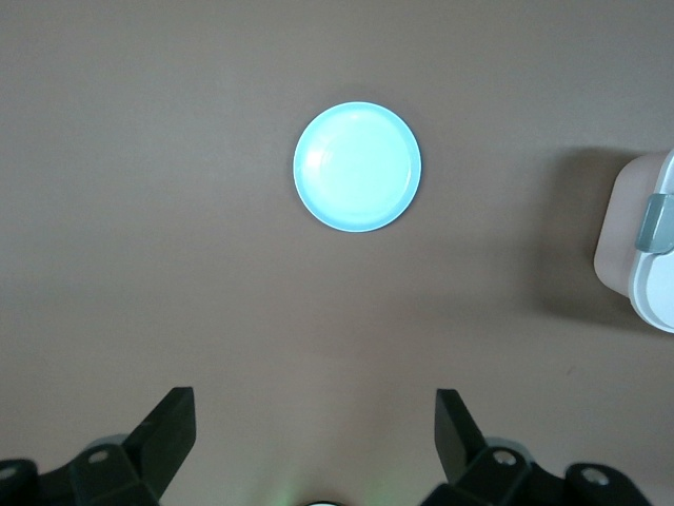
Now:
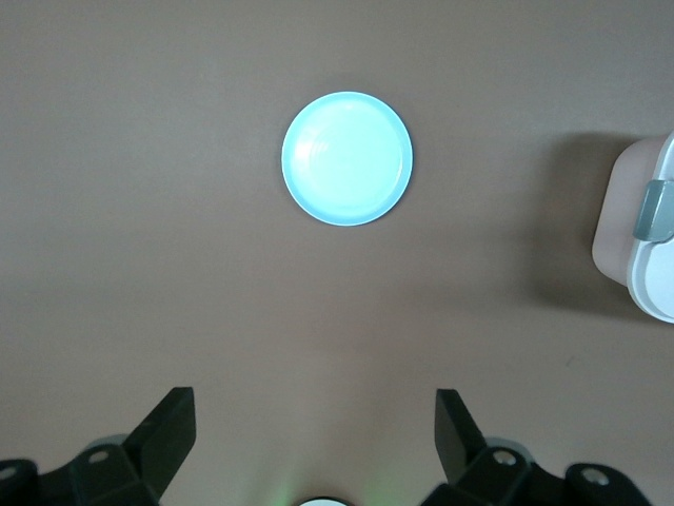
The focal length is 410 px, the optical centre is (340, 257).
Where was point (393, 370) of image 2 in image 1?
[397, 375]
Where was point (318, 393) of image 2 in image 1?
[322, 397]
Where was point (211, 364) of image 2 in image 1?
[217, 365]
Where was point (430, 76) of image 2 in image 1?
[439, 89]
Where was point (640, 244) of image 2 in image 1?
[642, 255]
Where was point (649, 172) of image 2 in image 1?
[650, 186]
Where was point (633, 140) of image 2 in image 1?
[635, 156]
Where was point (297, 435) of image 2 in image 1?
[300, 439]
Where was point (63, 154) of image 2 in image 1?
[80, 155]
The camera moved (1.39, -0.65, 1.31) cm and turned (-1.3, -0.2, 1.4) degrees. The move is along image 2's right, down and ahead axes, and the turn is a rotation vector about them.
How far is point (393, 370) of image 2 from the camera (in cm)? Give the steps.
Same point in image 1: (397, 375)
Lens distortion: small
With the camera's turn undone = (397, 375) rotated by (1.3, 0.2, -1.4) degrees = (401, 364)
Disparity in x = 401 - 393 = 8 px, too small to triangulate
Depth by eye ~ 64.6 cm
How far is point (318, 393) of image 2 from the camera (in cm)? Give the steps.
Same point in image 1: (322, 397)
Lens distortion: small
With the camera's turn undone = (322, 397) rotated by (1.3, 0.2, -1.4) degrees = (327, 387)
Disparity in x = 327 - 318 = 9 px, too small to triangulate
Depth by eye ~ 66.2 cm
